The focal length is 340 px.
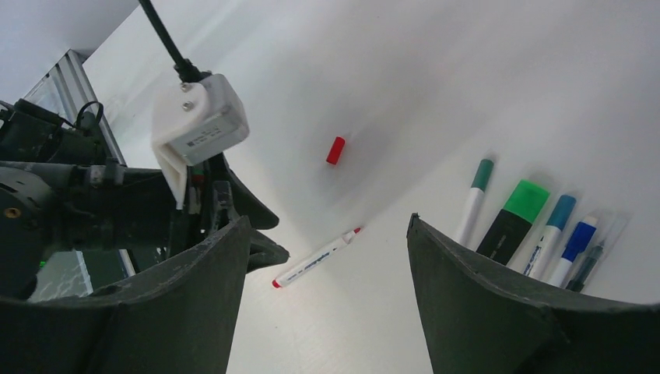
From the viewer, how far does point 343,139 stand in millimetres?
383

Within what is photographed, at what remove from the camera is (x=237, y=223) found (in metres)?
0.133

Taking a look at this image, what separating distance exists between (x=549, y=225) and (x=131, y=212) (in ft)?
1.050

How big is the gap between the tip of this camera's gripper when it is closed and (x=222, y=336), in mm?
62

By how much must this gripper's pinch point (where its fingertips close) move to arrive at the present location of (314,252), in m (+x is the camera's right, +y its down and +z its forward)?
(-0.019, 0.054, 0.213)

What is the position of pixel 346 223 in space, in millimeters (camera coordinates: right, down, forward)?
(15, 38, 359)

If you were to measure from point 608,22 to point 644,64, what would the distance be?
0.179ft

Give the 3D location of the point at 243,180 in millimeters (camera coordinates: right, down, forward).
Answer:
(-114, -9, 426)

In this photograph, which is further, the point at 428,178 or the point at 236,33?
the point at 236,33

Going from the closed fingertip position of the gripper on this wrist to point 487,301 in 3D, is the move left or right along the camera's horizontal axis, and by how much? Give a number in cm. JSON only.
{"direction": "right", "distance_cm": 3.6}

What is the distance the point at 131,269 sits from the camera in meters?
0.452

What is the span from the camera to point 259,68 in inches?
18.69

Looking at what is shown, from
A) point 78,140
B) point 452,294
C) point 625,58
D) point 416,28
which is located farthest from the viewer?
point 78,140

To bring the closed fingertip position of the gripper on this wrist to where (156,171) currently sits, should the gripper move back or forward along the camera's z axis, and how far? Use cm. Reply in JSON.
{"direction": "forward", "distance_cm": 8.0}

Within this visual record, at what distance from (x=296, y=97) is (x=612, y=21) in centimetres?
33.7

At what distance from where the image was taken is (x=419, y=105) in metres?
0.367

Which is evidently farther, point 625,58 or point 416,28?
point 416,28

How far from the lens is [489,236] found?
0.293 meters

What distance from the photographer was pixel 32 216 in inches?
6.05

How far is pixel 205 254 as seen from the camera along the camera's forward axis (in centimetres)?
9.9

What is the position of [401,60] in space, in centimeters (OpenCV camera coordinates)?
(8.1, -14.8, 39.1)

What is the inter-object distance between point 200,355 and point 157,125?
133mm

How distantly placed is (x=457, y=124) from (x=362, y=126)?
0.103 meters

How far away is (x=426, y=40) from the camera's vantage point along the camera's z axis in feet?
1.271

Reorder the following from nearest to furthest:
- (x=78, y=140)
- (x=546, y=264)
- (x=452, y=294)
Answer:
(x=452, y=294) < (x=546, y=264) < (x=78, y=140)

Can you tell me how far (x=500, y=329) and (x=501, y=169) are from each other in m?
0.282

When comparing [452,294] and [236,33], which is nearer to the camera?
[452,294]
